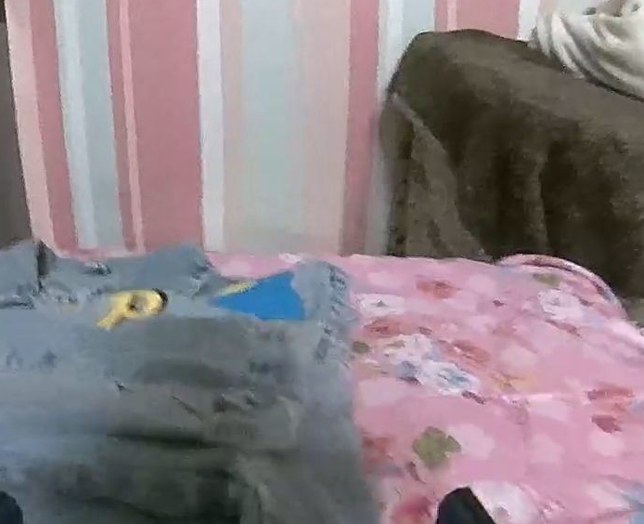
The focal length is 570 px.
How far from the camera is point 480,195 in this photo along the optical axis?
1.821ft

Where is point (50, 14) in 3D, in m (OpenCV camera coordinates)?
(-0.428, -0.428, 0.811)

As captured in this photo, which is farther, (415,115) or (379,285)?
(415,115)

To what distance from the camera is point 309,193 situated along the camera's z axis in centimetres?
97.9

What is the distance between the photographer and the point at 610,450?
0.286 metres

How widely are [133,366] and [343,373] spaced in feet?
0.378

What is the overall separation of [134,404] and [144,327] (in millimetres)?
66

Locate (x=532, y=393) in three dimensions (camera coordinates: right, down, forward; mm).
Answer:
(134, 77, 335)

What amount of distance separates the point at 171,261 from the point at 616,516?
0.346m

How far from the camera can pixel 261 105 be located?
2.986 ft

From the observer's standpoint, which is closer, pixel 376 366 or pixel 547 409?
pixel 547 409

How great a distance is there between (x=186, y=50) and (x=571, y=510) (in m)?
0.842

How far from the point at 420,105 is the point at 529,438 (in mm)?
519

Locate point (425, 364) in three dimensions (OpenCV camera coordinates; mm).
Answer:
(67, 64, 358)

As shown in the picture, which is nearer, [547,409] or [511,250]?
[547,409]

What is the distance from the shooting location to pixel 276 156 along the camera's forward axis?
94.9 centimetres

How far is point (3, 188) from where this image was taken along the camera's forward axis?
2.756 ft

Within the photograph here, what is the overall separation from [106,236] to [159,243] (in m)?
0.100

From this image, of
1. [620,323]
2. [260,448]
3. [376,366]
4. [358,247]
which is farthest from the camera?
[358,247]

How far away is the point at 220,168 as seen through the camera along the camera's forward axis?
0.950 m

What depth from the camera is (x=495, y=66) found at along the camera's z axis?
2.081 ft

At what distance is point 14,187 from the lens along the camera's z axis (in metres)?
0.891

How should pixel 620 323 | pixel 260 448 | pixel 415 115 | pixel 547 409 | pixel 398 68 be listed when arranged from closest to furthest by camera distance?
1. pixel 260 448
2. pixel 547 409
3. pixel 620 323
4. pixel 415 115
5. pixel 398 68
